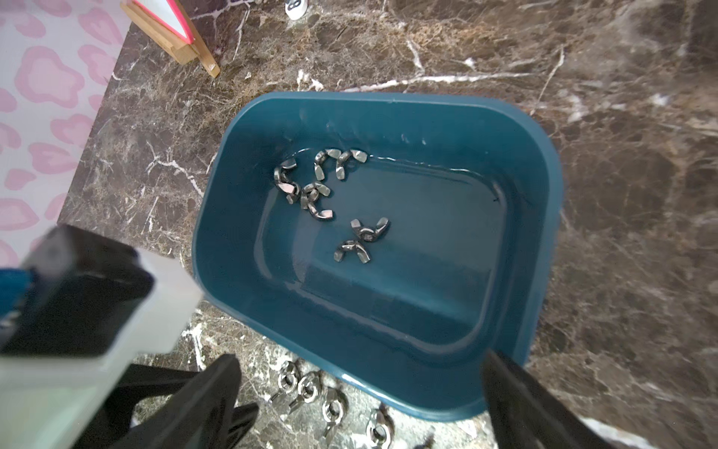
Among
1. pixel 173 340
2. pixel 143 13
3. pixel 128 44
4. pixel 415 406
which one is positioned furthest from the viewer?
pixel 128 44

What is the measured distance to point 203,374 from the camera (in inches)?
3.19

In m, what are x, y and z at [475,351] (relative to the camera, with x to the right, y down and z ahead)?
(0.082, 0.081, 0.172)

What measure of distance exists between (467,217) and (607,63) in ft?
0.454

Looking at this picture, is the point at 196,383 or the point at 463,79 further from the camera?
the point at 463,79

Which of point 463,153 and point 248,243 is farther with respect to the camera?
point 248,243

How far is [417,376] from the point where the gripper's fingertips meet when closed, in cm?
8.5

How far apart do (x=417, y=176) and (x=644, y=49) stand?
167 mm

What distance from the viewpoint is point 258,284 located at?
246 mm

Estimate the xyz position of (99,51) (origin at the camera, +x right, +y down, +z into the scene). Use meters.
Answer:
(-0.498, -0.314, 0.487)

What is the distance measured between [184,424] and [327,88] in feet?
0.906

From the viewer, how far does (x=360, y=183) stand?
232 millimetres

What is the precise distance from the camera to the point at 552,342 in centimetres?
16.4

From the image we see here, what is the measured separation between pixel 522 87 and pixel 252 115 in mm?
221

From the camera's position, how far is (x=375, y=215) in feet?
0.727

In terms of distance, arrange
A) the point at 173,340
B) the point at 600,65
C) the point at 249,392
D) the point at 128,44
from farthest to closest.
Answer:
the point at 128,44 > the point at 249,392 > the point at 600,65 > the point at 173,340

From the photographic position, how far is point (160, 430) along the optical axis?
0.207ft

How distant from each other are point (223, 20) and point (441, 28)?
1.057 ft

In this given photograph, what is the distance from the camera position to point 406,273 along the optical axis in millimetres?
203

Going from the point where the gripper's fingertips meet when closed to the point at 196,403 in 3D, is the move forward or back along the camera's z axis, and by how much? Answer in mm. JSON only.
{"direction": "back", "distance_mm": 23}

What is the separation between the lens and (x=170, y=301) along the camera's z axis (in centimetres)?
9.3

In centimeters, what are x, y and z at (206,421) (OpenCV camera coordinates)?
(-4.7, 5.8, 8.0)

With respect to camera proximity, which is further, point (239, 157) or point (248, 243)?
point (248, 243)

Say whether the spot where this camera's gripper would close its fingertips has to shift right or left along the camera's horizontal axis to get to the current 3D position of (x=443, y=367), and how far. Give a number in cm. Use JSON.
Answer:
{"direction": "right", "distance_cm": 5.9}

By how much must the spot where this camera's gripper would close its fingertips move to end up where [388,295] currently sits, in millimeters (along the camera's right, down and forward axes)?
(26, 3, 111)

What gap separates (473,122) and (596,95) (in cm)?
10.5

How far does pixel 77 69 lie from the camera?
1.548ft
